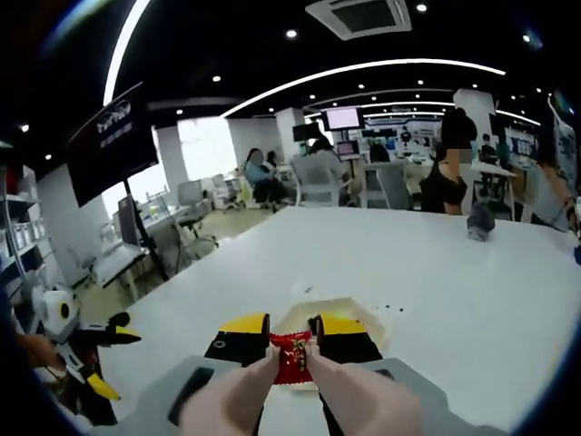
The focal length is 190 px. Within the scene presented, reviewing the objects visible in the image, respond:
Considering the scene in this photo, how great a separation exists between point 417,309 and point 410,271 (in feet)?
0.444

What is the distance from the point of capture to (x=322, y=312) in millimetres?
369

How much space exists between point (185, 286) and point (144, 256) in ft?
1.019

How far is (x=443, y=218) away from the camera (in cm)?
64.0

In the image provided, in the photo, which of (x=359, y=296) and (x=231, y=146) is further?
(x=231, y=146)

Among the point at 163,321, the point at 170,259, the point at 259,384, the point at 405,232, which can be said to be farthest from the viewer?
the point at 170,259

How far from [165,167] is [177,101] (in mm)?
1741

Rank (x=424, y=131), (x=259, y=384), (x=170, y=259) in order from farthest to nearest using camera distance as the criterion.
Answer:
(x=424, y=131) → (x=170, y=259) → (x=259, y=384)

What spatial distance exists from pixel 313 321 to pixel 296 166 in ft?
5.574

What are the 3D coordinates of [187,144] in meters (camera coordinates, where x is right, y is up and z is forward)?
(-2.791, 2.103, 4.177)

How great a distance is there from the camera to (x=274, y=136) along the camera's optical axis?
625.4 cm

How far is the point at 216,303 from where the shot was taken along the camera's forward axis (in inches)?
18.12

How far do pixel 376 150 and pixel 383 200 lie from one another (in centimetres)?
46.4

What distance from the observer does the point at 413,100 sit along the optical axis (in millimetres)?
4136

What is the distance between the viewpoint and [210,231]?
10.734 ft

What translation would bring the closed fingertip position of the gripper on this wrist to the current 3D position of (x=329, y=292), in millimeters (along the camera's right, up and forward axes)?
(76, -107, 313)

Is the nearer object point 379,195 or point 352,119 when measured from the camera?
point 379,195

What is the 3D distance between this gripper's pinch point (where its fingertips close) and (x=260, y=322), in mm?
49

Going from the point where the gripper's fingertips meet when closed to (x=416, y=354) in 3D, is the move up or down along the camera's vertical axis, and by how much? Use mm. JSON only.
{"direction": "down", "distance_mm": 171}

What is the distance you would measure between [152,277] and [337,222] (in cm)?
257.2

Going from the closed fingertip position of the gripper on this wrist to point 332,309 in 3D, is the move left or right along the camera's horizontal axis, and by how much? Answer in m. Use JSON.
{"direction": "right", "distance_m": 0.069}

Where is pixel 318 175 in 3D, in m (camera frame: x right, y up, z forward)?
(0.235, 0.477, 1.814)

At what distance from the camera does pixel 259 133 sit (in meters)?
5.811

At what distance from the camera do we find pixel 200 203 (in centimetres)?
244.8

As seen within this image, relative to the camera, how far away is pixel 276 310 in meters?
0.416

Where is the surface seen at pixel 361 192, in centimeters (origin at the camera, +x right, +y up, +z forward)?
(62.8, 30.5, 168.9)

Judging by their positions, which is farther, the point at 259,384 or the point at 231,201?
the point at 231,201
